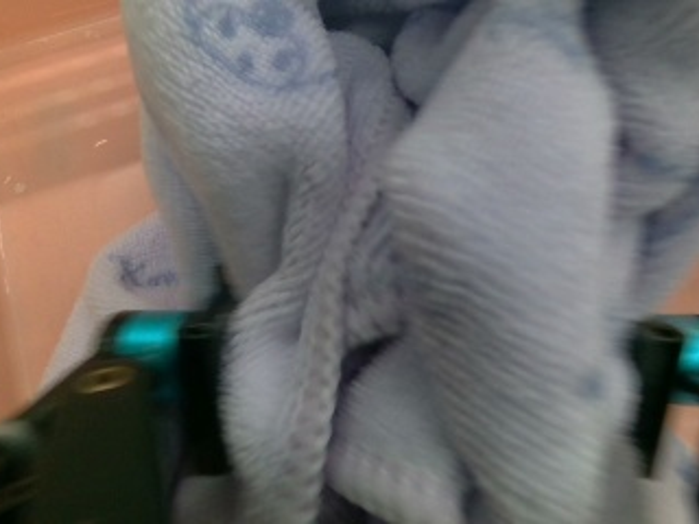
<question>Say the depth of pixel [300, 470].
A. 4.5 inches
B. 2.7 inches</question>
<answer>B.</answer>
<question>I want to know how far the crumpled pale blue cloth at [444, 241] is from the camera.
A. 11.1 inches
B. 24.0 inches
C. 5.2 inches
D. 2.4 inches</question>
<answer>D.</answer>
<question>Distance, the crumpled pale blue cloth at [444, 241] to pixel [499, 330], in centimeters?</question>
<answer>1.3 centimeters</answer>
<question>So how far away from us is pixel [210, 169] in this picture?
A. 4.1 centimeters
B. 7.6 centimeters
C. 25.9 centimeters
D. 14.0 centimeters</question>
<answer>B.</answer>
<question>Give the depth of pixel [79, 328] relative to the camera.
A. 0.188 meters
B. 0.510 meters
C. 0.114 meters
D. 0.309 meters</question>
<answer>C.</answer>
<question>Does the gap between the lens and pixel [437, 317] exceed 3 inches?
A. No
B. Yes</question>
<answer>A.</answer>
